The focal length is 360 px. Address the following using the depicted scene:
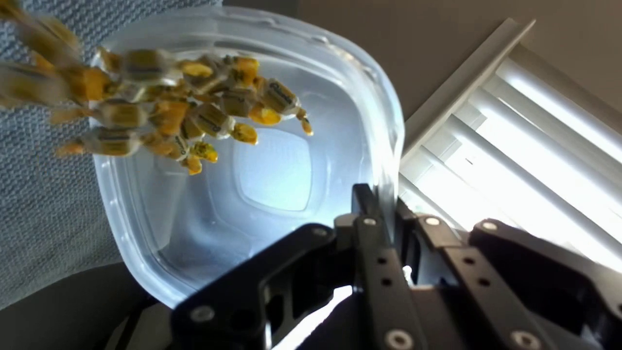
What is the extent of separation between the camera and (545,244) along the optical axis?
112 mm

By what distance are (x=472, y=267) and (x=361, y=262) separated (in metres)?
0.029

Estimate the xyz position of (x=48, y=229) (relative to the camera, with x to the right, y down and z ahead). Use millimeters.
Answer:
(-225, 45, 303)

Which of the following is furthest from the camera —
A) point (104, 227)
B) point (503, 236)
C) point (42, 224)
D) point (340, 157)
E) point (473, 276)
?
point (104, 227)

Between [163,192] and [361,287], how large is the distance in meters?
0.167

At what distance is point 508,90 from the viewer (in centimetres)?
70.8

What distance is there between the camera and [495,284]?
8.8 centimetres

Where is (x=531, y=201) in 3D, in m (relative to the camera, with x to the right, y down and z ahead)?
(0.415, 0.048, 0.677)

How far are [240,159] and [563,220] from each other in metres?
0.682

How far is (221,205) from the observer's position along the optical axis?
0.235 meters

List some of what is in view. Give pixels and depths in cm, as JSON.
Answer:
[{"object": "lunchbox", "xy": [276, 169], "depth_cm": 22.5}]

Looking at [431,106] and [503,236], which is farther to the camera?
[431,106]

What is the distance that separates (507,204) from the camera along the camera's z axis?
2.242 ft

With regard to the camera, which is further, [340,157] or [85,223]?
[85,223]

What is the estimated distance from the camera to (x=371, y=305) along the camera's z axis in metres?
0.079

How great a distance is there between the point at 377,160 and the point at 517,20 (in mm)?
725

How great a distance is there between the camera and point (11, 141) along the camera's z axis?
0.224m

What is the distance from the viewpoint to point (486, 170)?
0.694 m
